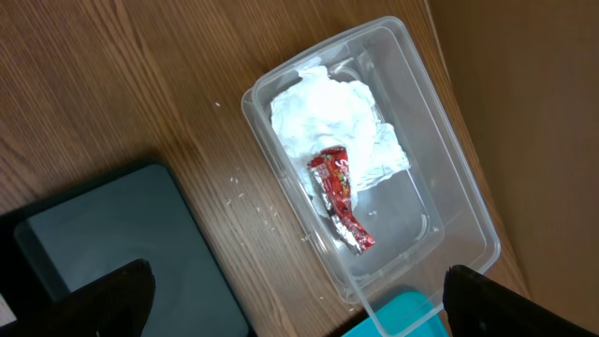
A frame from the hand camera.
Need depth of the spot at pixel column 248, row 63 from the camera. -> Its depth is about 37.9 cm.
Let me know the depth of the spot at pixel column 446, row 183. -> Maybe 39.0 cm.
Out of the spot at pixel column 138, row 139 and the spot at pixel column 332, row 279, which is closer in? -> The spot at pixel column 138, row 139 is closest.
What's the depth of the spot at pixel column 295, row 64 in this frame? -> Somewhere near 31.0 cm.
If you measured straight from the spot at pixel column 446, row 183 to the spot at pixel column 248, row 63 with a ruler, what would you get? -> Straight line: 29.5 cm.
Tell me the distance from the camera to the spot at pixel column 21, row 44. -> The spot at pixel column 21, row 44 sits about 31.5 cm away.
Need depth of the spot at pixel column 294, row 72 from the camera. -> Roughly 33.9 cm.
